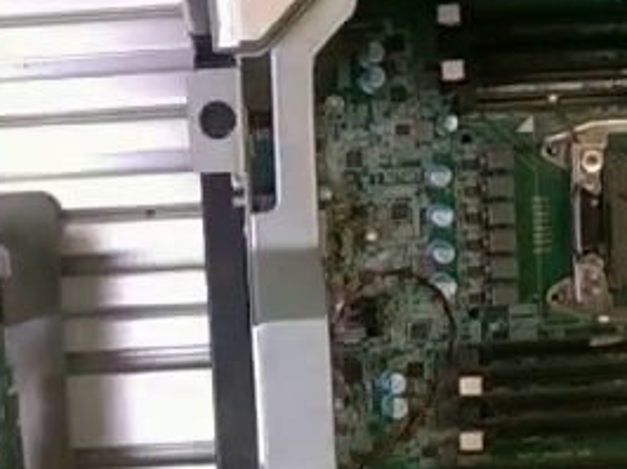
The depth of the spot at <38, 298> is 35.4 centimetres.
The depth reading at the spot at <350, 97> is 36.0 centimetres.
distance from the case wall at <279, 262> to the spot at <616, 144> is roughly 19.6 centimetres
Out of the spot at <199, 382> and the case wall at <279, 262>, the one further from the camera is the spot at <199, 382>.
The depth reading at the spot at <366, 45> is 35.8 centimetres.
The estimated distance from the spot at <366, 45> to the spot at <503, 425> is 15.3 centimetres.
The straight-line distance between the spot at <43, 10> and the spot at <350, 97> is 12.6 centimetres.
